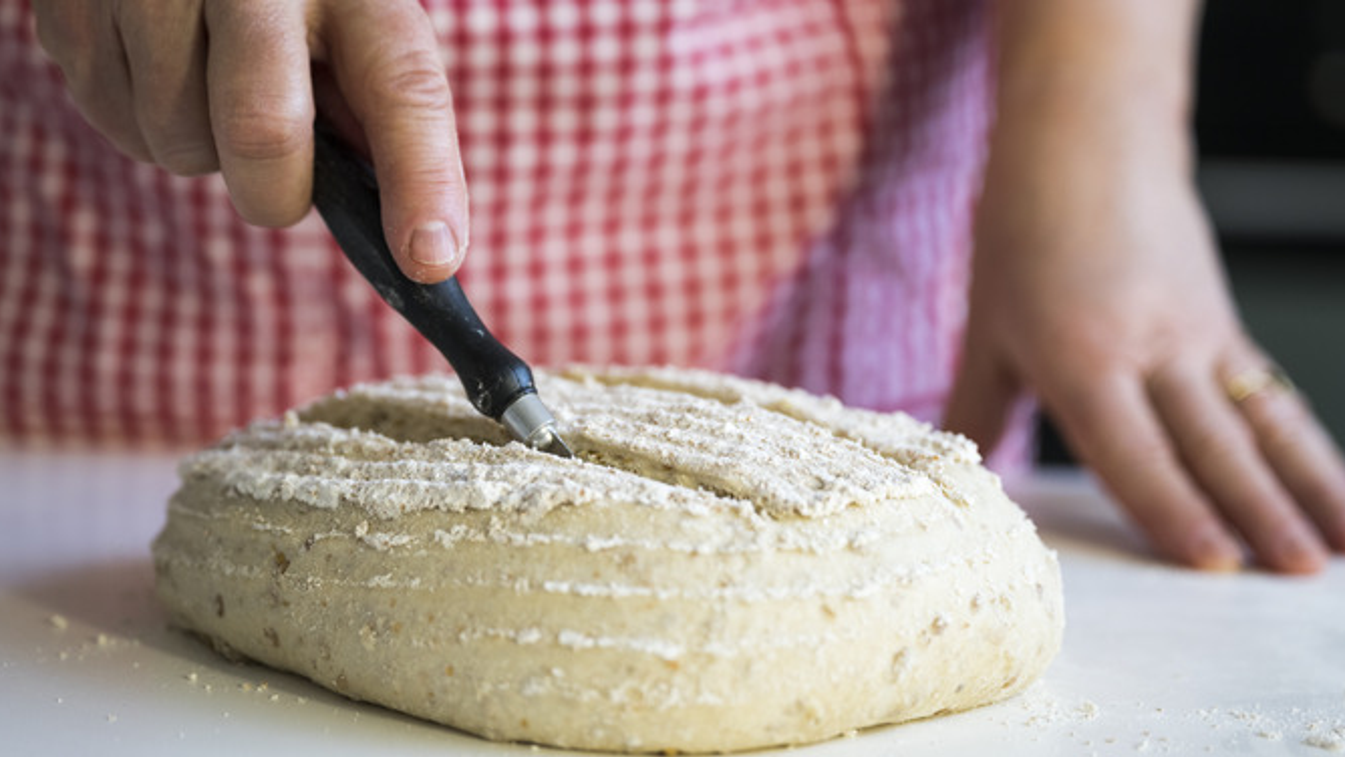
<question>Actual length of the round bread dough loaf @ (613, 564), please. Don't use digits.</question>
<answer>Two hundred nine millimetres</answer>
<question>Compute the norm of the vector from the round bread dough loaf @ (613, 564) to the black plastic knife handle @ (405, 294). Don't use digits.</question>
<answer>One hundred millimetres</answer>
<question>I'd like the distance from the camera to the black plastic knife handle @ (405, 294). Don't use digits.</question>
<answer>Five hundred sixty-five millimetres</answer>
